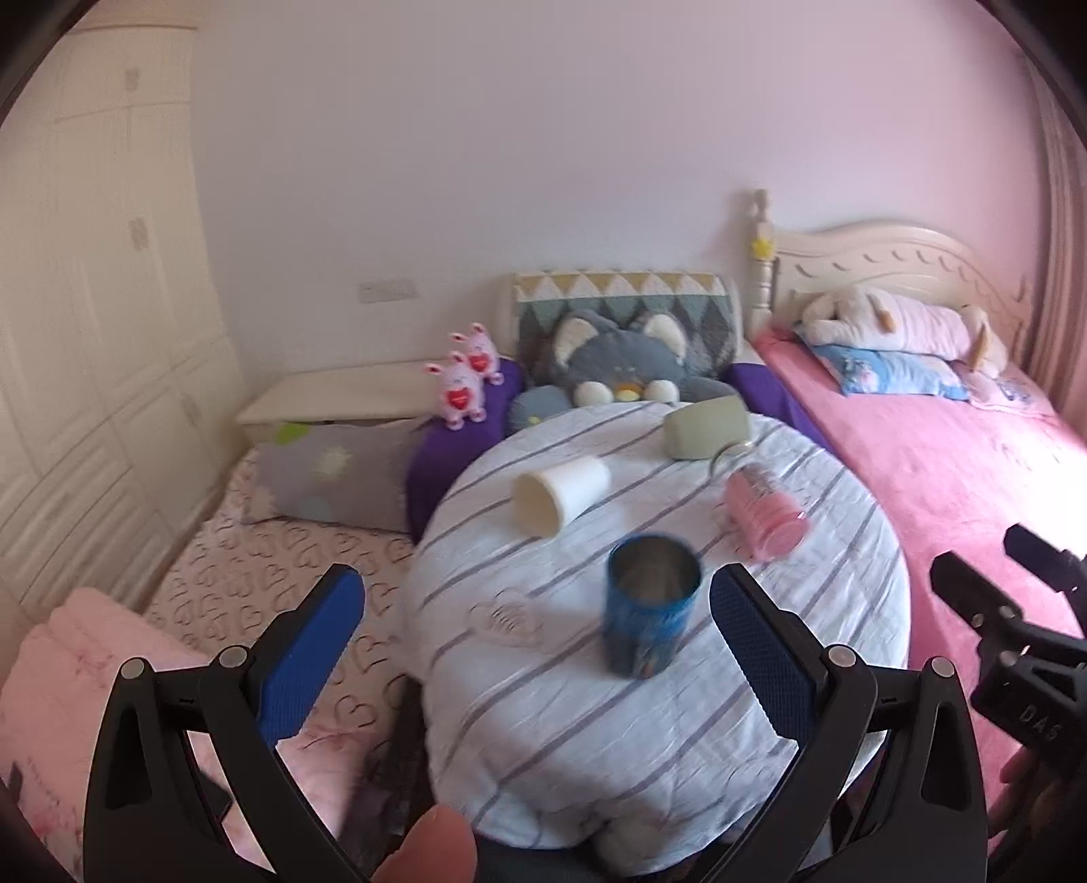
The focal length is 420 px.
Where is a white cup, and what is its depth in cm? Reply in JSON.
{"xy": [561, 493], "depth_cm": 40.3}
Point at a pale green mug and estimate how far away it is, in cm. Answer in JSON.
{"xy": [707, 428], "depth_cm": 49.2}
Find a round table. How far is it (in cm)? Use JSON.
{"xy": [544, 748], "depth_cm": 25.5}
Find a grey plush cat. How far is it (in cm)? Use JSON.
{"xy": [626, 357], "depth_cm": 107.2}
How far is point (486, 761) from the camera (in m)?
0.274
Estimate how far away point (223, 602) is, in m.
0.852
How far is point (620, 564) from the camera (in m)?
0.269
